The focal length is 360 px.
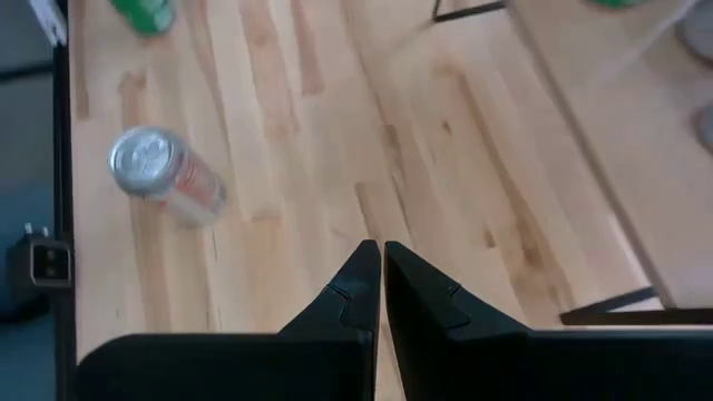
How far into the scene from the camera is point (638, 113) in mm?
276

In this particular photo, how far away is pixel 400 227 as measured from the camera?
0.400 m

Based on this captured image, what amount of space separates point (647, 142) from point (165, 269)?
0.456 m

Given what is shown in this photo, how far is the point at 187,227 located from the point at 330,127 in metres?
0.200

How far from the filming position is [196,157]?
0.335 metres

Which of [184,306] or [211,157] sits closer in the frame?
[184,306]

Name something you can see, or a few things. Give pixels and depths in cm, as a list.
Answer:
- shelf board (589, 111): 27.8 cm
- Diet Coke can (165, 176): 29.9 cm

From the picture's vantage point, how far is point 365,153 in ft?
1.404

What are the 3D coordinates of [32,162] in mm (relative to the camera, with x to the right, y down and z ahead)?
(-384, -42, 428)

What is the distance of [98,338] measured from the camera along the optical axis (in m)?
0.366

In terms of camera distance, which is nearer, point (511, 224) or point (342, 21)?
point (511, 224)

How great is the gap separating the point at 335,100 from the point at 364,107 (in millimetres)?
37

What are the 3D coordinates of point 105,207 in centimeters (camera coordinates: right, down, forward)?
(-28.4, 1.2, 40.9)

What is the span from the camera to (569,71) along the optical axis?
28.9 cm

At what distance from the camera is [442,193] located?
0.412 m

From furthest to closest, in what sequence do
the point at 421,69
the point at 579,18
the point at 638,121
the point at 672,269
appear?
the point at 421,69 > the point at 579,18 > the point at 638,121 > the point at 672,269

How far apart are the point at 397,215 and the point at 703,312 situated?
254mm

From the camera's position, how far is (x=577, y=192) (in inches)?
16.09
